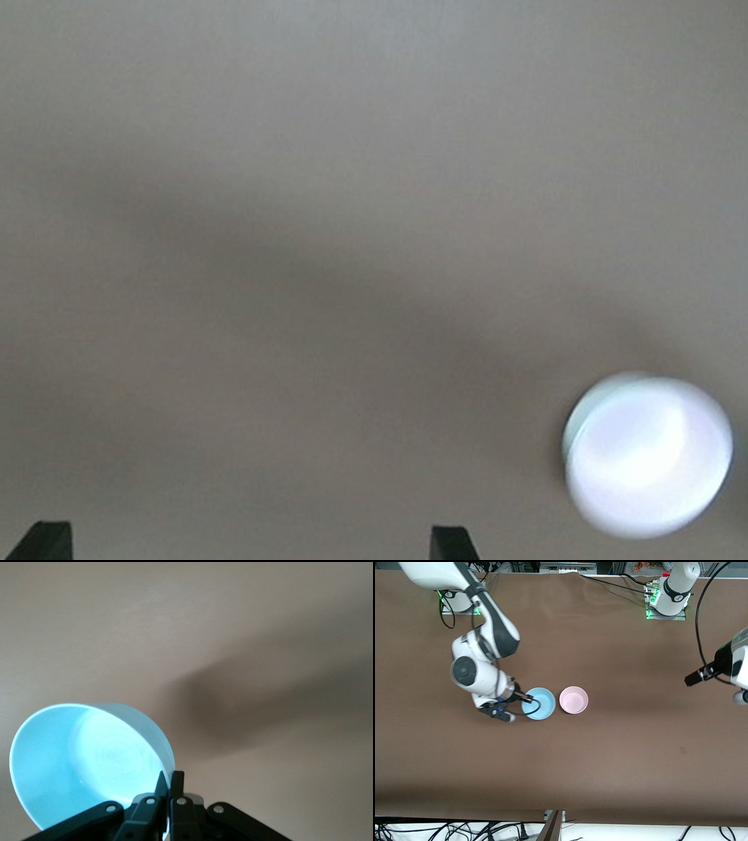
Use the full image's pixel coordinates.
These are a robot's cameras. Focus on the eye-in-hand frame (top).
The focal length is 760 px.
In this image, is the pink bowl at pixel [647, 454] narrower than 0.07 m?
A. Yes B. No
Answer: B. No
What's the depth to the pink bowl at pixel [647, 454]?
A. 0.604 m B. 0.286 m
Answer: A. 0.604 m
